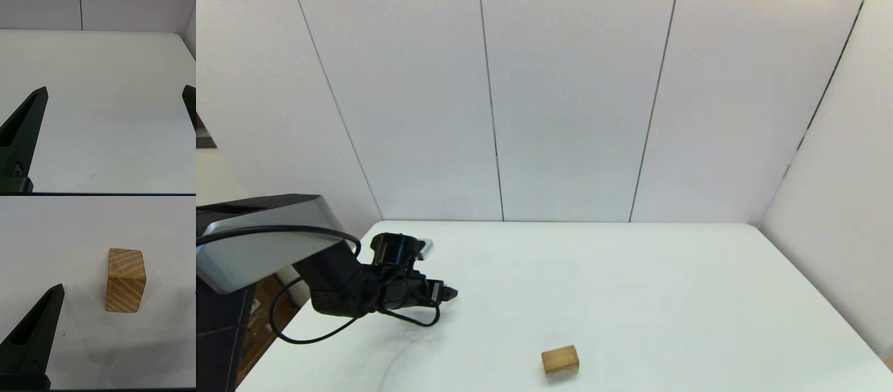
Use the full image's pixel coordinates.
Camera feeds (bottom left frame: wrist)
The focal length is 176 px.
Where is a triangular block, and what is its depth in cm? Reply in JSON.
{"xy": [125, 280], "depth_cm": 11.1}
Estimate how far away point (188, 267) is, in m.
0.138
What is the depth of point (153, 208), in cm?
13.5
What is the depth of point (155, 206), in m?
0.135
